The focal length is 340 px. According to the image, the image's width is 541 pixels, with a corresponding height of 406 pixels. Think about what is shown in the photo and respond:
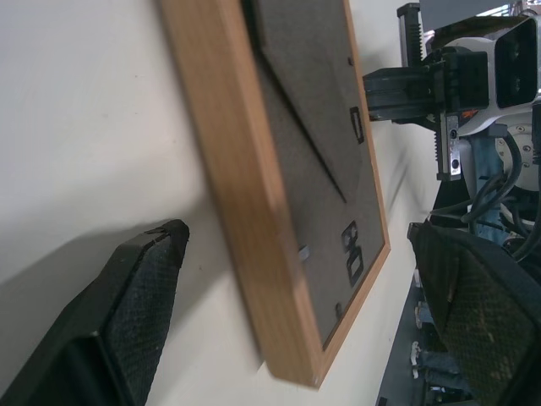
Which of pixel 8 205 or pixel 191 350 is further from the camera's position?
pixel 191 350

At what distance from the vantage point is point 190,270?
10.5 cm

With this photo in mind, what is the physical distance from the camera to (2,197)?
0.068 metres

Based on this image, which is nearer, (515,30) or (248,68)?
(248,68)

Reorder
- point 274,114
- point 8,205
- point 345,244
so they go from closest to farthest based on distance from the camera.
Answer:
point 8,205 < point 274,114 < point 345,244

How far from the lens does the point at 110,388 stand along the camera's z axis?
6.1 centimetres

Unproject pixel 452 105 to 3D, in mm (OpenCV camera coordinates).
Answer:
(112, -61, 203)

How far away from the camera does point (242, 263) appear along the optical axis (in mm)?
113

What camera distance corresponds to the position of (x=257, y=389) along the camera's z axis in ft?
0.425

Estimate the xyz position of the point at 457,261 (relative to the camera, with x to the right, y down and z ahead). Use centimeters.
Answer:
(4.3, 1.3, 7.6)

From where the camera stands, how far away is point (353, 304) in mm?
155

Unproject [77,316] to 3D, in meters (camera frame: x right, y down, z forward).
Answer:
(-0.035, 0.021, 0.060)

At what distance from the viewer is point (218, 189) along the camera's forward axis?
0.352 ft

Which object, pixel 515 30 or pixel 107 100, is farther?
pixel 515 30

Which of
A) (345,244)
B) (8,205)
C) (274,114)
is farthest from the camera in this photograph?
(345,244)

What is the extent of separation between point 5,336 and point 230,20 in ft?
0.296

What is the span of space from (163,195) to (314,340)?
2.71 inches

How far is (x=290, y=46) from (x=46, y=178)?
8.1cm

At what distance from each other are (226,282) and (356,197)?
7.9cm

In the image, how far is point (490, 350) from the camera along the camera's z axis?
0.218ft

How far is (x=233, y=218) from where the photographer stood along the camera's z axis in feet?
0.354

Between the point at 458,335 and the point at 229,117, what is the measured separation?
80mm

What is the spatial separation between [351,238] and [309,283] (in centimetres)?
4.8
